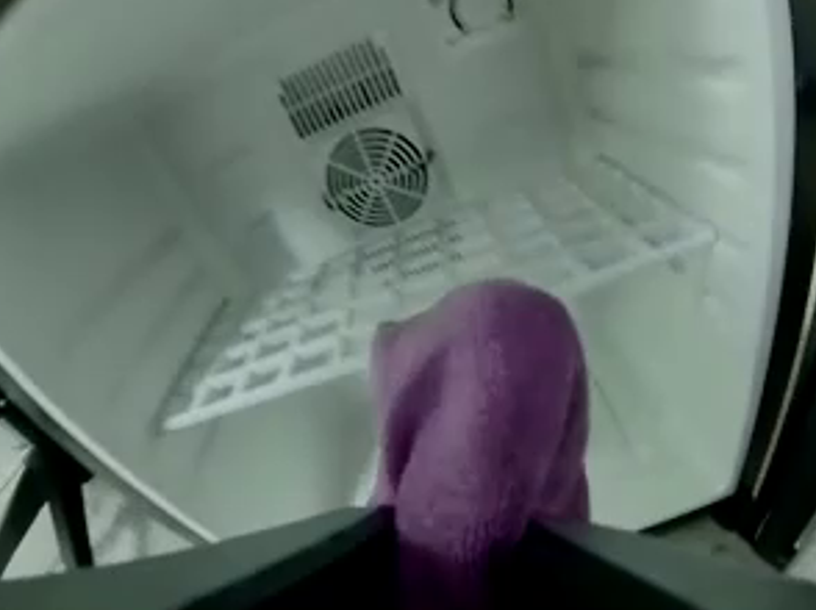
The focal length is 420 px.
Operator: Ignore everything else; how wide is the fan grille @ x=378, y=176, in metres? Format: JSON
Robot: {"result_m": 0.081}
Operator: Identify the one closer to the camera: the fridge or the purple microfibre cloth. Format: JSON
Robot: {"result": "purple microfibre cloth"}
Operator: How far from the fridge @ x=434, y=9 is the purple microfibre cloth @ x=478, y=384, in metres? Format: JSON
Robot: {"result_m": 0.274}
